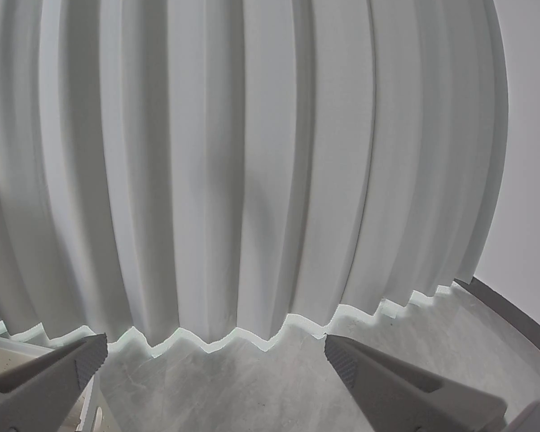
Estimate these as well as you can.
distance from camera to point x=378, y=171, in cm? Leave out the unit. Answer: 78.1
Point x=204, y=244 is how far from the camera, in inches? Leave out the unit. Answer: 24.3
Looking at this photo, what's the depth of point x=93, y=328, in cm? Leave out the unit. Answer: 62.4
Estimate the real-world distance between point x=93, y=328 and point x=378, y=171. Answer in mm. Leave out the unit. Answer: 1140
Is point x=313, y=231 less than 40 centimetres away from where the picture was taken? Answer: no
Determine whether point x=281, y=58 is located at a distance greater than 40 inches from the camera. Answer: no
